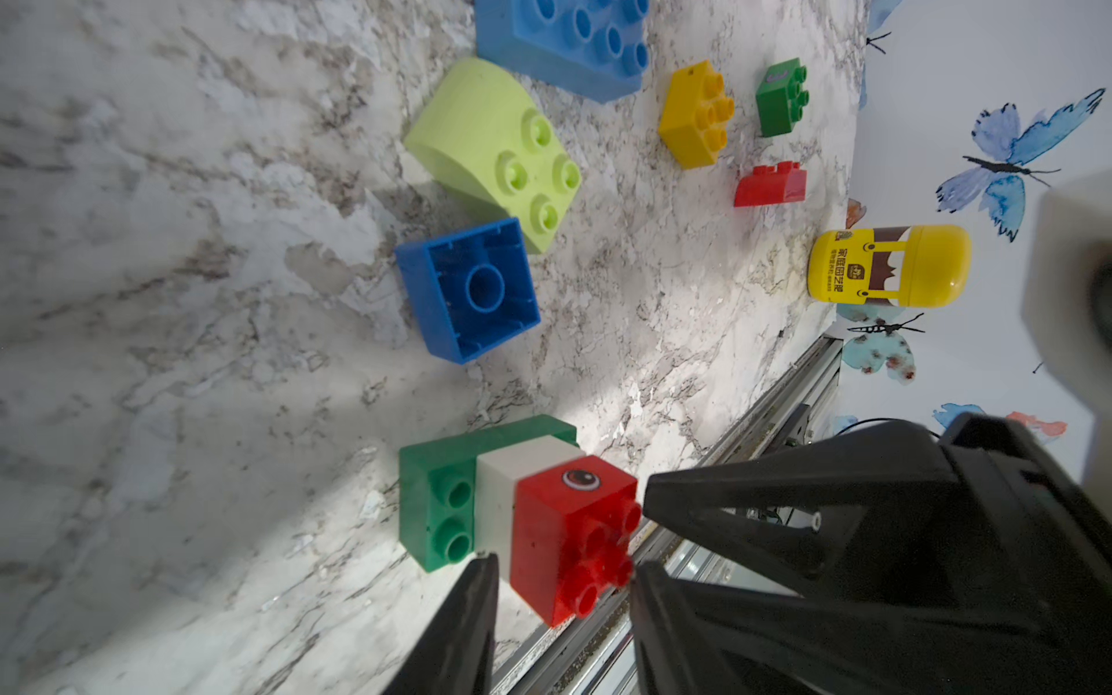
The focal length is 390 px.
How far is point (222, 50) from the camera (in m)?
0.085
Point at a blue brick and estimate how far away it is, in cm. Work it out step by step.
Location: (465, 273)
Edge pixels: (413, 308), (532, 280)
Span in pixels = sqrt((532 - 413)^2 + (308 - 280)^2) = 122 px
Physical span: about 3.6 cm
Depth = focal length * physical span / span in pixels = 390 * 3.6 / 122 = 11.5 cm
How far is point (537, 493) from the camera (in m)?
0.104
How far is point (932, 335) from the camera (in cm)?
54.9
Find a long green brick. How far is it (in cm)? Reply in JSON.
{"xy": [434, 464], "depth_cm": 11.7}
